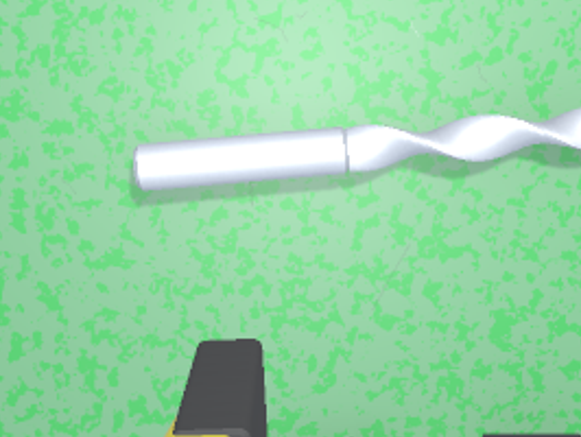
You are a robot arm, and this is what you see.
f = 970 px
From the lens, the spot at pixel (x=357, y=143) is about 24.9 cm away.
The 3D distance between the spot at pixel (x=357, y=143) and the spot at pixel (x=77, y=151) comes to 7.4 cm.
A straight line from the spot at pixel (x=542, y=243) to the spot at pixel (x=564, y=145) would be 3.1 cm long.
